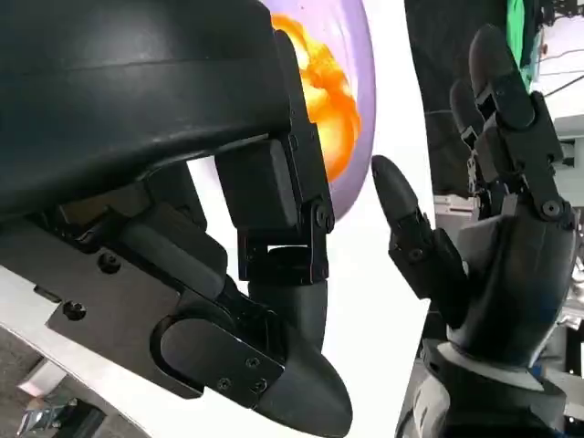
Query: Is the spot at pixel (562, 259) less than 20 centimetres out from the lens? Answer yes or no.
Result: yes
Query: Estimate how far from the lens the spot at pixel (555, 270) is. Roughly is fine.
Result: 14 centimetres
